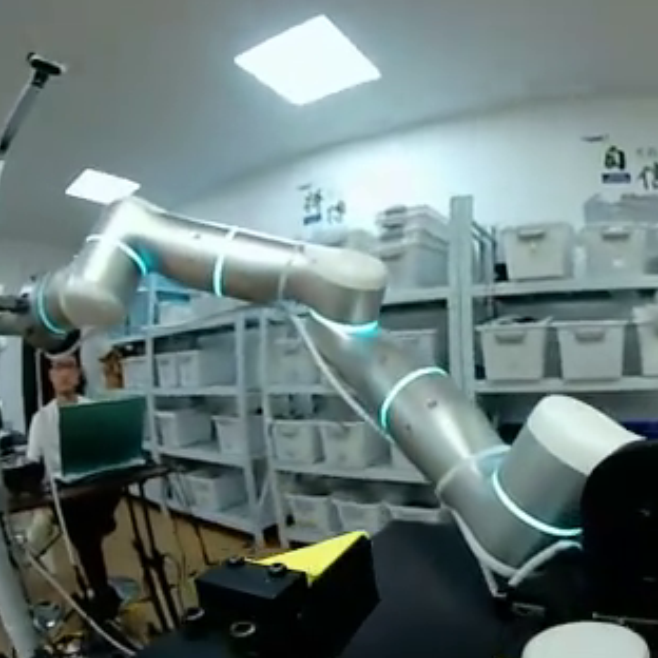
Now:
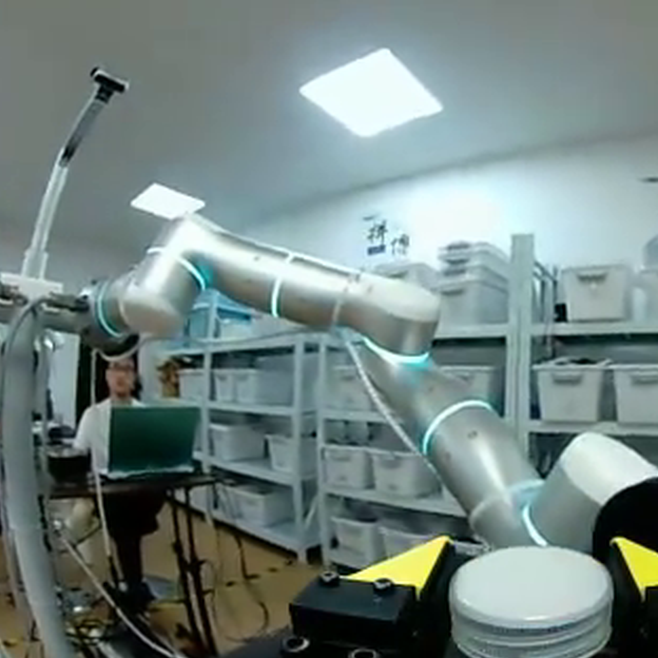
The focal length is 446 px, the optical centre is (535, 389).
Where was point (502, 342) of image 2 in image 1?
[444, 305]
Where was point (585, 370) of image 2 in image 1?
[528, 328]
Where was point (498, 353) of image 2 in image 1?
[440, 315]
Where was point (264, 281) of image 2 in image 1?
[206, 260]
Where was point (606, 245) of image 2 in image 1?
[545, 204]
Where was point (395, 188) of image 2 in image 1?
[330, 155]
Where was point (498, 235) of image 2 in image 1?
[437, 198]
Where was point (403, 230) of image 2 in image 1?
[339, 198]
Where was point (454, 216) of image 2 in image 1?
[391, 180]
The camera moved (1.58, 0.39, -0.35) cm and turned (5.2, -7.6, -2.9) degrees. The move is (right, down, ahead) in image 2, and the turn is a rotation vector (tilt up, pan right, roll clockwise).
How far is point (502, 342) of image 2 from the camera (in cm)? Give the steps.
Match in image 1: (444, 305)
Lens distortion: small
Without the rotation = (444, 305) rotated by (-5.2, 7.6, 2.9) degrees = (508, 345)
Disparity in x = 508 - 502 = 6 px, too small to triangulate
Estimated depth: about 222.3 cm
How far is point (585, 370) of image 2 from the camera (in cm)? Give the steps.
Match in image 1: (528, 328)
Lens distortion: small
Without the rotation = (528, 328) rotated by (-5.2, 7.6, 2.9) degrees = (589, 370)
Disparity in x = 589 - 585 = 4 px, too small to triangulate
Estimated depth: about 176.8 cm
